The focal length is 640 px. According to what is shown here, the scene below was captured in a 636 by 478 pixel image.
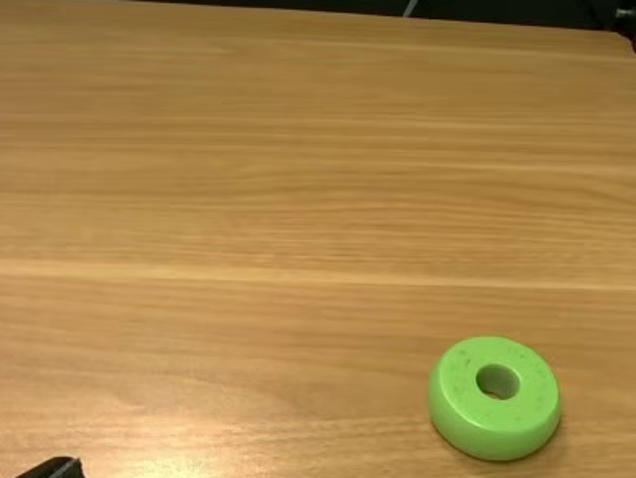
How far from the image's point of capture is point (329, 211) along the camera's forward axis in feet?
1.164

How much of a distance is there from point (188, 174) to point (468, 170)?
16.9cm

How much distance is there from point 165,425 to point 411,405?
97 millimetres

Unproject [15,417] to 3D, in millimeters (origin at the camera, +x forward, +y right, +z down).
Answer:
(251, -116, 69)

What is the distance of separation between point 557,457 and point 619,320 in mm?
90

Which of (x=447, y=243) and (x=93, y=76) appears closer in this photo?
(x=447, y=243)

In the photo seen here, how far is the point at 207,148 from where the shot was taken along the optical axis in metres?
0.404

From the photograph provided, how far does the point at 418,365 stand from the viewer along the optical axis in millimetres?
270

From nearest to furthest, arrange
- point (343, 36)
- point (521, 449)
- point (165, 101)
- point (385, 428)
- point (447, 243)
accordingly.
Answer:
point (521, 449), point (385, 428), point (447, 243), point (165, 101), point (343, 36)

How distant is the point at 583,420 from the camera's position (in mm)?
247

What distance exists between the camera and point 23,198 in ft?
1.186

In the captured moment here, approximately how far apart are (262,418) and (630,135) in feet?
1.096

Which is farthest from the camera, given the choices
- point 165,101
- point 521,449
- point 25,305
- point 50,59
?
point 50,59

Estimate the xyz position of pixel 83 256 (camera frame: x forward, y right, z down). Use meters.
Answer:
(0.324, -0.115, 0.009)

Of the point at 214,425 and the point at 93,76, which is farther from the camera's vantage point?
the point at 93,76

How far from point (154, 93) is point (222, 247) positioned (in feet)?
0.584

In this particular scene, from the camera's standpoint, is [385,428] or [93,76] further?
[93,76]

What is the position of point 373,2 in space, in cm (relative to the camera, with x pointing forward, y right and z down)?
(64.4, 5.6, -23.6)

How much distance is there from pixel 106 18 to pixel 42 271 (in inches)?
12.58

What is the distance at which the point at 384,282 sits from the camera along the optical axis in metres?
0.311

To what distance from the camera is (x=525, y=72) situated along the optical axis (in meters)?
0.506

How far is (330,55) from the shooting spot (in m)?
0.515

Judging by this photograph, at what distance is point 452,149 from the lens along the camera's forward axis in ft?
1.342
